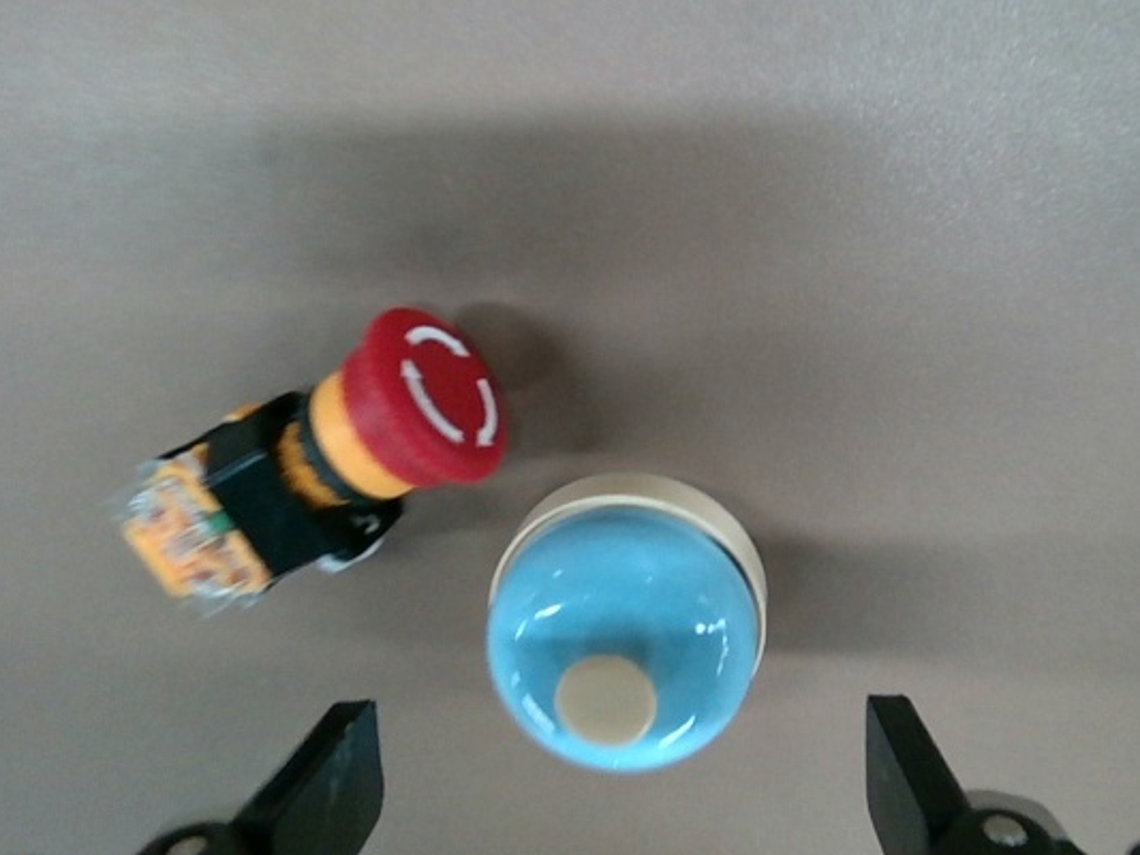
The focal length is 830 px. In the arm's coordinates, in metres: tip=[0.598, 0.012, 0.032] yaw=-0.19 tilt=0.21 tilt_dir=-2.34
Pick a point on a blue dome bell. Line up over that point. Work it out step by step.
Blue dome bell: pixel (625, 620)
Where the gripper would land: (622, 712)
Error right in the image ≈ 0.001 m
Error up in the image ≈ 0.021 m
Image right, in the arm's axes = (cos(yaw), sin(yaw)) = (cos(-0.19), sin(-0.19)) = (0.982, -0.189)
Image up, in the arm's axes = (-sin(yaw), cos(yaw)) = (0.189, 0.982)
Move = error right × image right + error up × image up = 0.001 × (0.982, -0.189) + 0.021 × (0.189, 0.982) = (0.005, 0.020) m
Target = tip + move = (0.598, 0.012) + (0.005, 0.020) = (0.603, 0.032) m
Length of the move = √(0.005² + 0.020²) = 0.021 m
Lined up before moving (within 0.02 m)? 0.021 ≥ 0.02, so no
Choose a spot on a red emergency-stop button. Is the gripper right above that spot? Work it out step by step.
Red emergency-stop button: pixel (309, 460)
Where the gripper would land: (622, 712)
Error right in the image ≈ -0.062 m
Error up in the image ≈ 0.049 m
Image right, in the arm's axes = (cos(yaw), sin(yaw)) = (cos(-0.19), sin(-0.19)) = (0.982, -0.189)
Image up, in the arm's axes = (-sin(yaw), cos(yaw)) = (0.189, 0.982)
Move = error right × image right + error up × image up = -0.062 × (0.982, -0.189) + 0.049 × (0.189, 0.982) = (-0.052, 0.060) m
Target = tip + move = (0.598, 0.012) + (-0.052, 0.060) = (0.546, 0.072) m
Length of the move = √((-0.052)² + 0.060²) = 0.079 m
Lined up (within 0.02 m)? 0.079 ≥ 0.02, so no
